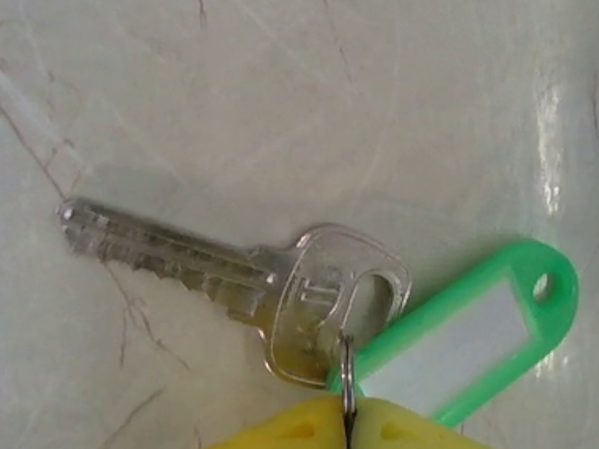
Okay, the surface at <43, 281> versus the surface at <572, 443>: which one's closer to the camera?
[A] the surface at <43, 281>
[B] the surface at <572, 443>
A
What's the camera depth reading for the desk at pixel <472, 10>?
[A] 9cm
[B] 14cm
A
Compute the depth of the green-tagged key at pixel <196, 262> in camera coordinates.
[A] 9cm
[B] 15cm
A
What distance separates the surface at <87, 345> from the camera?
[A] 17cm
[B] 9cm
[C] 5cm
B
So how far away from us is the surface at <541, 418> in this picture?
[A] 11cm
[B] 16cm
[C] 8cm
A
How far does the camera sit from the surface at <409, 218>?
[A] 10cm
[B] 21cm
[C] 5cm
A
